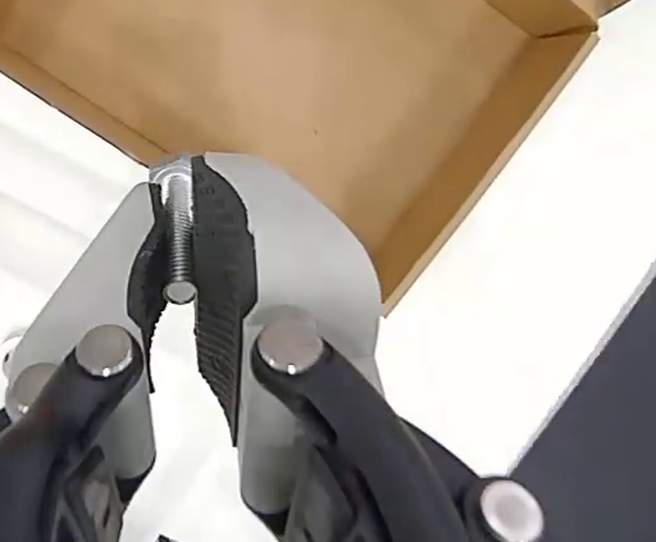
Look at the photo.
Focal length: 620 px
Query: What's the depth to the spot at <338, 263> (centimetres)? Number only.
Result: 10.5
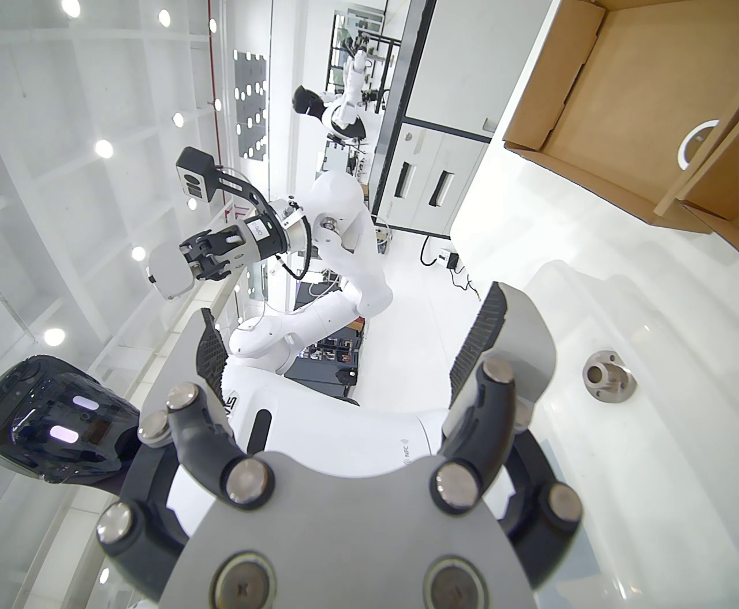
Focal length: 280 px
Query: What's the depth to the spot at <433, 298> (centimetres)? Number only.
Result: 289.2
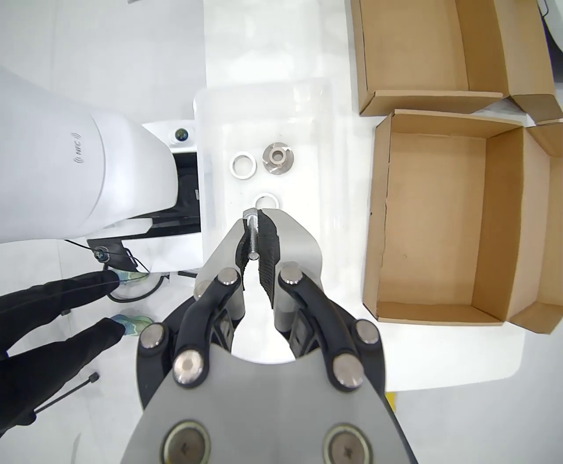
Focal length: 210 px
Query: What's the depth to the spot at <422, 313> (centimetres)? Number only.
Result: 32.9
